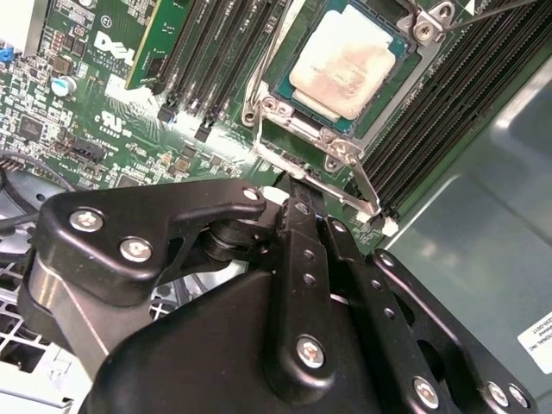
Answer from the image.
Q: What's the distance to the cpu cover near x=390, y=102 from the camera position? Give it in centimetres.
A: The depth is 18 centimetres.
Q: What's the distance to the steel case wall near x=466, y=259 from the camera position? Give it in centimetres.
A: The depth is 17 centimetres.
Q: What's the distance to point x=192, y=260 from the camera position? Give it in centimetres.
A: The depth is 10 centimetres.
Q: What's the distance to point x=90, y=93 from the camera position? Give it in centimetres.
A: The depth is 18 centimetres.
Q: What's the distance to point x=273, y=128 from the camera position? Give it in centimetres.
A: The depth is 19 centimetres.
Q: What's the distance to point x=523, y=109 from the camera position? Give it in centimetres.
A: The depth is 18 centimetres.
